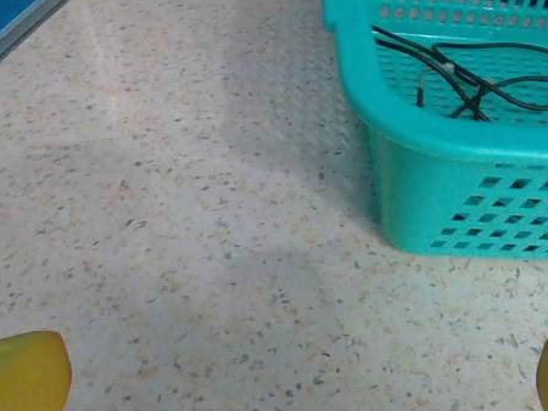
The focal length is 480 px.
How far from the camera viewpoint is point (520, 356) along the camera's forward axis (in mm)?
195

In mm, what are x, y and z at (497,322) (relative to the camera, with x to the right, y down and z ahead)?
(98, 51, 204)

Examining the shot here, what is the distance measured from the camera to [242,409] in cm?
18.0

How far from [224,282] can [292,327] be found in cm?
3.7

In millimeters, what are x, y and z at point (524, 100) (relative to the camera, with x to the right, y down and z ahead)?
(164, -69, 300)

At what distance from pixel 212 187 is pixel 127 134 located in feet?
0.214

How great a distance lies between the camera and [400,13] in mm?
334

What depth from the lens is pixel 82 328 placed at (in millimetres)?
198

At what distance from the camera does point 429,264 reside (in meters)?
0.222

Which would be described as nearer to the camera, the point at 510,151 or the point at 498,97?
the point at 510,151

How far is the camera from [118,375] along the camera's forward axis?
0.613 feet

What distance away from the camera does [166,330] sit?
0.199 meters

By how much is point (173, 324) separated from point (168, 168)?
0.295ft

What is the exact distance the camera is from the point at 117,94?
0.294m

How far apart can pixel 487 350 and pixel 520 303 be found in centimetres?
3.1

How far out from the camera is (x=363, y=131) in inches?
10.97

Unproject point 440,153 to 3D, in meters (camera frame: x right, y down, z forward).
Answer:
(0.044, -0.014, 0.123)

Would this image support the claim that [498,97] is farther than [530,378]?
Yes

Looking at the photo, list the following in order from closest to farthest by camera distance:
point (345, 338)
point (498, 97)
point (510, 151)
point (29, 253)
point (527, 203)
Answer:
point (510, 151) < point (527, 203) < point (345, 338) < point (29, 253) < point (498, 97)

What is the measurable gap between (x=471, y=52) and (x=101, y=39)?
26.5 centimetres

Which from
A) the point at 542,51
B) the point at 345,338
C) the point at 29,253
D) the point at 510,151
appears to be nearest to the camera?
the point at 510,151

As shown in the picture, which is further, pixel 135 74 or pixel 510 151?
pixel 135 74
